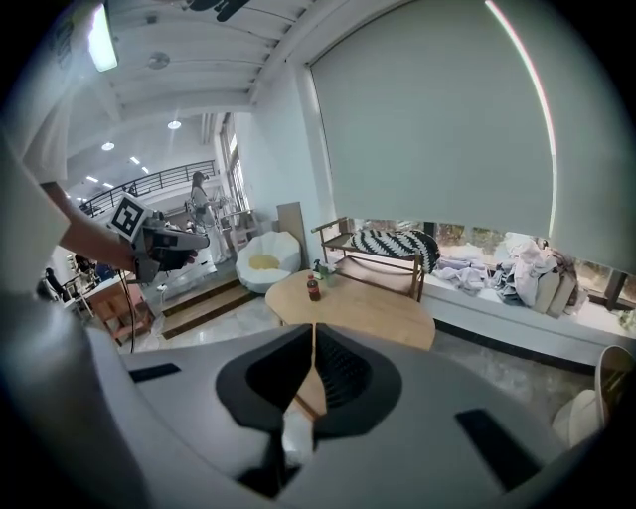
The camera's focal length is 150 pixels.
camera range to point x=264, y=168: 2058 mm
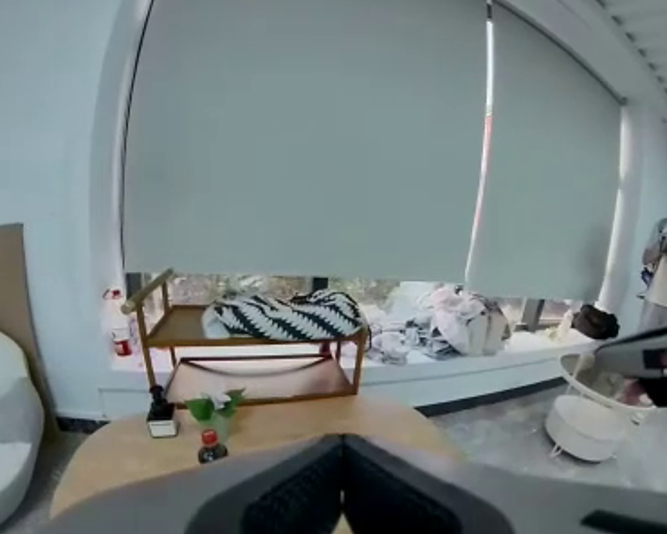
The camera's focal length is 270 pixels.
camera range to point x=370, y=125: 1180 mm
